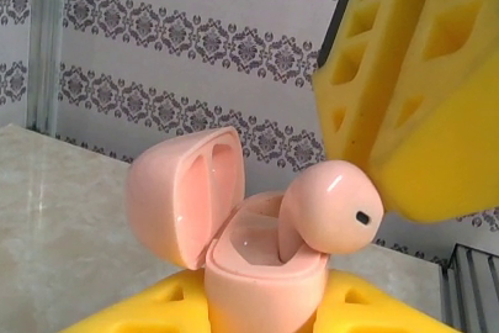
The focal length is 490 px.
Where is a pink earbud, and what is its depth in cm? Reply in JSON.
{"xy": [332, 207], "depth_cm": 7.7}
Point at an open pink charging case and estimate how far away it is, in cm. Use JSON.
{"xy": [255, 289], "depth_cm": 7.3}
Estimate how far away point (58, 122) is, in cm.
88.0
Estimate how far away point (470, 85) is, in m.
0.073
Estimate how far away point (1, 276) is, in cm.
46.9
